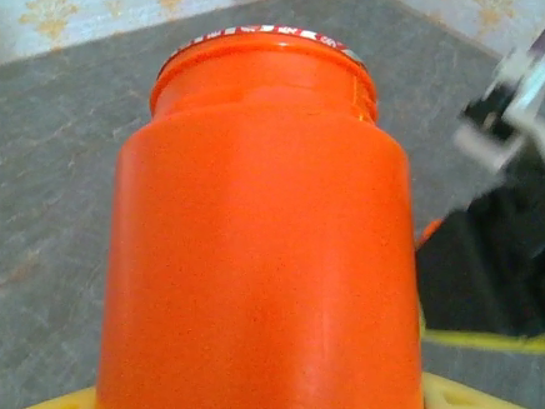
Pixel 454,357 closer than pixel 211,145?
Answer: No
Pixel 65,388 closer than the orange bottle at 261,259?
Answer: No
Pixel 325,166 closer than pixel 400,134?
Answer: Yes
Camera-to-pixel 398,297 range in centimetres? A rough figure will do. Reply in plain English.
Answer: Close to 7 cm.
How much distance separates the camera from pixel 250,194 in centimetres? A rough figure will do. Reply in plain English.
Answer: Somewhere near 6 cm.
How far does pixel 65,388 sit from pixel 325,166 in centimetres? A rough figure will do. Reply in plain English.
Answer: Best guess: 26 cm.
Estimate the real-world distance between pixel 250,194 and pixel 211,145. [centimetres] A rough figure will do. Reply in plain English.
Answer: Around 1 cm.
